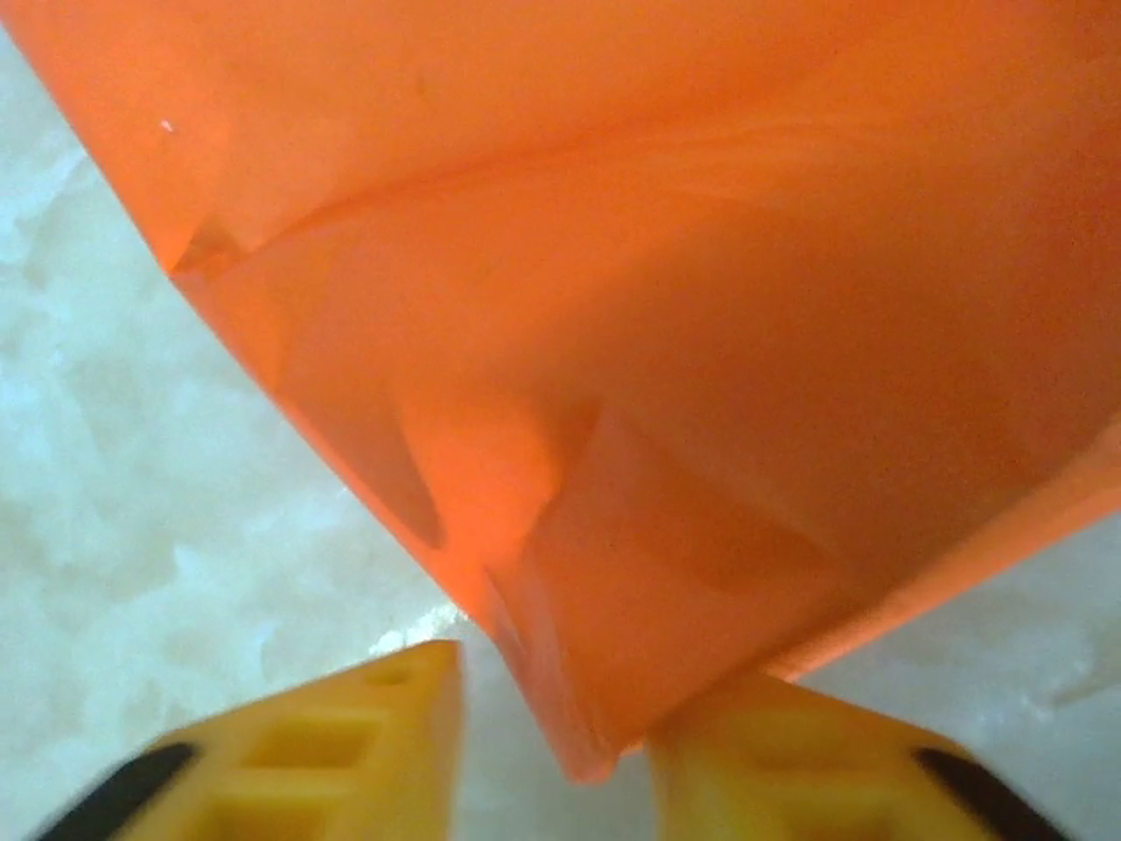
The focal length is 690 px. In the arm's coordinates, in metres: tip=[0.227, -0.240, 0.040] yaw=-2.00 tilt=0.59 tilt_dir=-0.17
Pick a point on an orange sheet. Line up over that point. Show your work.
Orange sheet: at (697, 319)
Spot straight below the gripper: (581, 639)
Gap right in the picture ≈ 0.020 m
Gap up in the picture ≈ 0.055 m
Picture right, in the arm's axes = (cos(yaw), sin(yaw)) = (cos(-2.00), sin(-2.00)) = (-0.416, -0.909)
Picture up, in the arm's axes = (-sin(yaw), cos(yaw)) = (0.909, -0.416)
Move = gap right × picture right + gap up × picture up = 0.020 × (-0.416, -0.909) + 0.055 × (0.909, -0.416) = (0.042, -0.041) m
Goal = tip + move = (0.227, -0.240) + (0.042, -0.041) = (0.269, -0.281) m
Length of the move = √(0.042² + (-0.041)²) = 0.059 m
Lined up already (within 0.02 m)? 0.059 ≥ 0.02, so no
